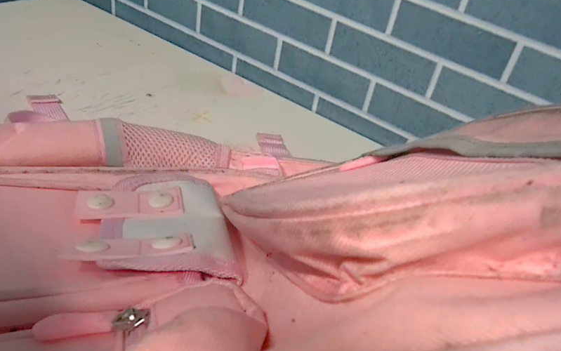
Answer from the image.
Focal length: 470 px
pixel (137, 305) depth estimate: 178 millimetres
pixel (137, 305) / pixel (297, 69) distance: 467 millimetres
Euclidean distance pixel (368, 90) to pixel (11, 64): 387 millimetres
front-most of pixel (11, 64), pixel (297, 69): Pixel (11, 64)
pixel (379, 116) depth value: 570 millimetres
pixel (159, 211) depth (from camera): 243 millimetres
